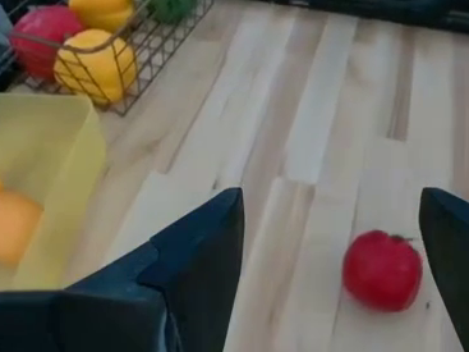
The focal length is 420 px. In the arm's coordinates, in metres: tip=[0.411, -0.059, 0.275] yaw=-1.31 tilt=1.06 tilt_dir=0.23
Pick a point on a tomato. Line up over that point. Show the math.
Tomato: pixel (382, 269)
Going straight down, the gripper lands: below the picture
Gap right in the picture: about 0.067 m
Gap up in the picture: about 0.073 m
Picture right, in the arm's axes = (cos(yaw), sin(yaw)) = (cos(-1.31), sin(-1.31)) = (0.258, -0.966)
Picture up, in the arm's axes = (-sin(yaw), cos(yaw)) = (0.966, 0.258)
Move = gap right * picture right + gap up * picture up = 0.067 * (0.258, -0.966) + 0.073 * (0.966, 0.258) = (0.088, -0.046) m
New position = tip + move = (0.411, -0.059) + (0.088, -0.046) = (0.499, -0.105) m
Length of the move = sqrt(0.088^2 + (-0.046)^2) = 0.099 m
Lined up before moving (within 0.02 m)? 0.099 >= 0.02, so no
